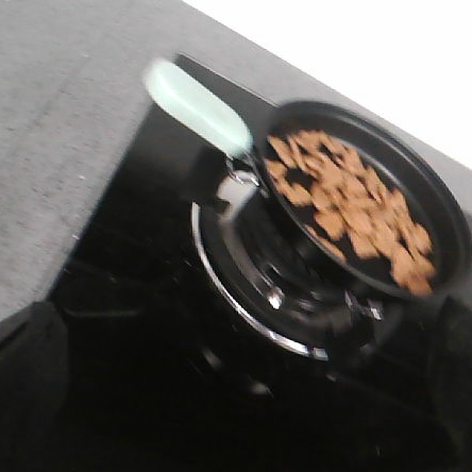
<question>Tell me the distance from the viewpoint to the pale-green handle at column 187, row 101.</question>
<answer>~10 inches.</answer>
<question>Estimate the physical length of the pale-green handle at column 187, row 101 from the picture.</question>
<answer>~3 inches.</answer>
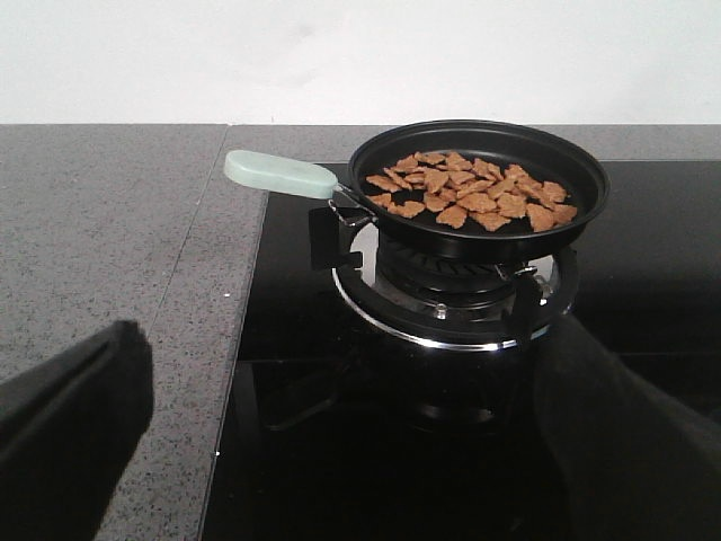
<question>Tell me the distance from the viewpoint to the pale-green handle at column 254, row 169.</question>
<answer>~12 inches.</answer>
